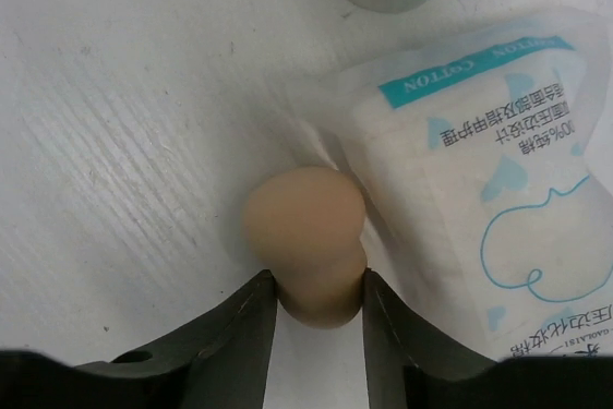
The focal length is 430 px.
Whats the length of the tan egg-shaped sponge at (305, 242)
Around 5.0 cm.
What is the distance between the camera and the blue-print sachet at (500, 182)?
Around 11.4 cm.
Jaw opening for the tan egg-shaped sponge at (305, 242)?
Around 3.4 cm.
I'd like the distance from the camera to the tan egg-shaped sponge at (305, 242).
Around 12.0 cm.
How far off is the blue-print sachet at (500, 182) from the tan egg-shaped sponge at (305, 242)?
Around 5.5 cm.
